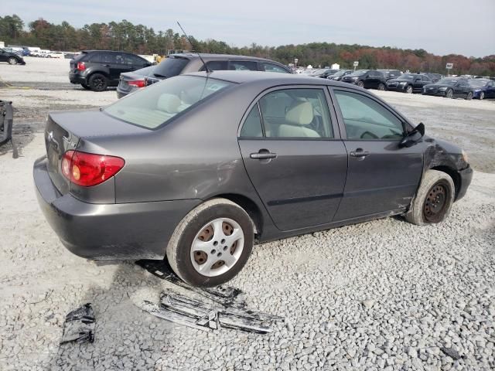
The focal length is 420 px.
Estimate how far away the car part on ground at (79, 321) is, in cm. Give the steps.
Edge pixels: (89, 302), (89, 342)
Actual size ≈ 25.1 cm
Apparent size = 342 - 302 = 40 px
Depth = focal length × actual size / apparent size = 420 × 25.1 / 40 = 263.6 cm
